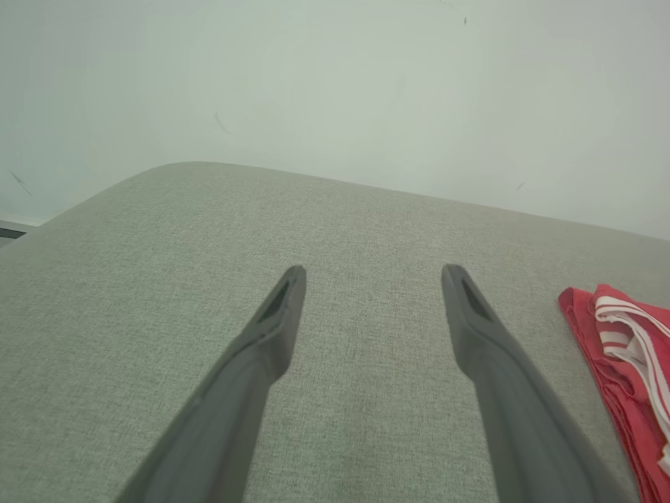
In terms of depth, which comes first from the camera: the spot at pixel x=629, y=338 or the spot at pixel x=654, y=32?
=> The spot at pixel x=629, y=338
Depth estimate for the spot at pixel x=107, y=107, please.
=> Roughly 65.4 centimeters
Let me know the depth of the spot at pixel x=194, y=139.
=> Roughly 66.8 centimeters
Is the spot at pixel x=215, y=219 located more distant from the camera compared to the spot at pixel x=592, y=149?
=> No
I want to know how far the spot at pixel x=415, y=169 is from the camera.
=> Roughly 64.3 centimeters
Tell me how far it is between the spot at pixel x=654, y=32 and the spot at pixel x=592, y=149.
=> Roughly 19.3 centimeters
